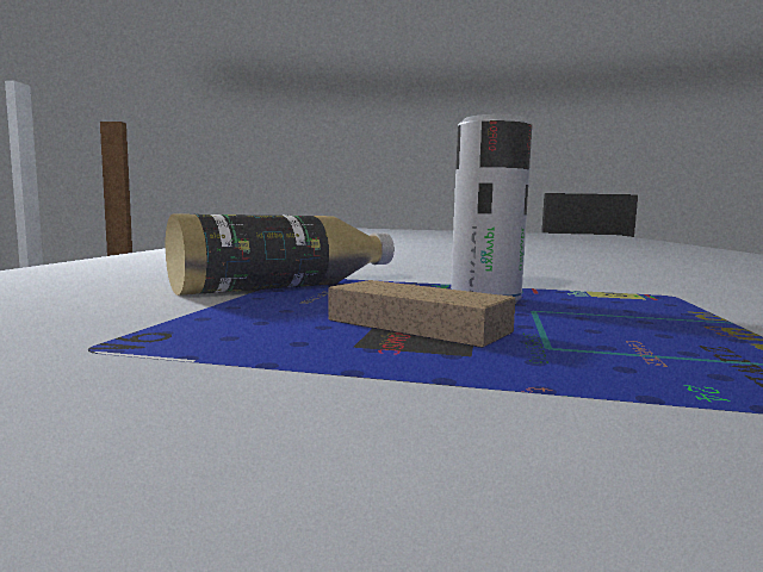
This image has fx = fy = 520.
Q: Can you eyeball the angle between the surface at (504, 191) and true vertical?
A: about 0°
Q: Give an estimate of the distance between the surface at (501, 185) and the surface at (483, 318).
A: about 13.7 cm
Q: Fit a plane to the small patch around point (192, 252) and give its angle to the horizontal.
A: about 82°
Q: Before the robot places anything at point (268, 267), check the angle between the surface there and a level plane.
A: about 72°
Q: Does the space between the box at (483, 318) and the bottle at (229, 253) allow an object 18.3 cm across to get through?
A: no
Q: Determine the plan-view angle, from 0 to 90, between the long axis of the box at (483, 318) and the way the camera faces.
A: about 56°
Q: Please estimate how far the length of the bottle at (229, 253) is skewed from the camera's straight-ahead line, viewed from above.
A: about 55°
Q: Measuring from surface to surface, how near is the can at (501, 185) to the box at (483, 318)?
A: about 6.2 cm
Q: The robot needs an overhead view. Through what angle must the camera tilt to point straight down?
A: about 82°
